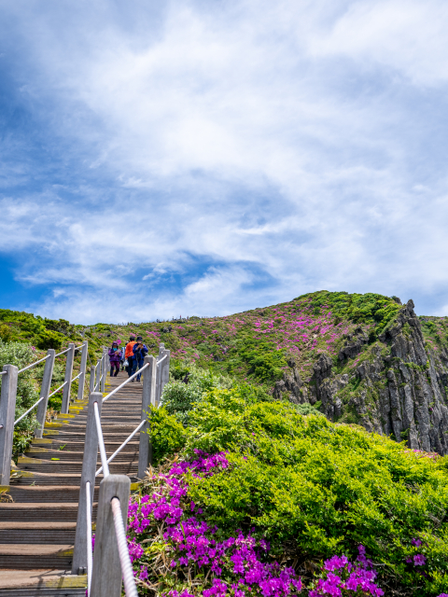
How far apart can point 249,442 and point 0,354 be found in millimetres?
6695

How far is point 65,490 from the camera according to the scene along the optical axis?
14.5 feet

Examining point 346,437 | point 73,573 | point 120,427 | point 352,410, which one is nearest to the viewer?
point 73,573

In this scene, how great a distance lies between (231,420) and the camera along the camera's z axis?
176 inches

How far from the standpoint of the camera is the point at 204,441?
13.9 ft

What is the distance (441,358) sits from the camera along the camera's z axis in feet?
213

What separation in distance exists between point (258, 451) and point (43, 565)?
7.88 feet

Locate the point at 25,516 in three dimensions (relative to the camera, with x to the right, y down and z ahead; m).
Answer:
(-2.29, 2.52, 4.08)

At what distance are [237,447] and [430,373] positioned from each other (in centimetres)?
4655

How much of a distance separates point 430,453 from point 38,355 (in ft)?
37.8

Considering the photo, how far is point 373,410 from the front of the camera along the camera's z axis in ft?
118

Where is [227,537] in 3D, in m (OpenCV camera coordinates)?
(0.03, 2.15, 3.17)

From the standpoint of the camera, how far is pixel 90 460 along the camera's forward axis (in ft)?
10.8

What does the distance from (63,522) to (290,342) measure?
1564 inches

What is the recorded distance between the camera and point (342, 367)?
38906 millimetres

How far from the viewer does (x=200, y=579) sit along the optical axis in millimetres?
2934

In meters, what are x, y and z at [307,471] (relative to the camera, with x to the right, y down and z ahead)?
(0.83, 1.72, 3.50)

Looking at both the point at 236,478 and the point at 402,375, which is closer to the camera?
the point at 236,478

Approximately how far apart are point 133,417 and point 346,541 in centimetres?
482

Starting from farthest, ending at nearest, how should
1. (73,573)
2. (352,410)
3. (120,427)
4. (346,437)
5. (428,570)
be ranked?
(352,410) > (120,427) > (346,437) > (73,573) > (428,570)

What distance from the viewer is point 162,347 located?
8367mm

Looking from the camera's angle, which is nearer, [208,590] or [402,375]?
[208,590]

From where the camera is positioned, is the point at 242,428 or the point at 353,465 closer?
the point at 353,465
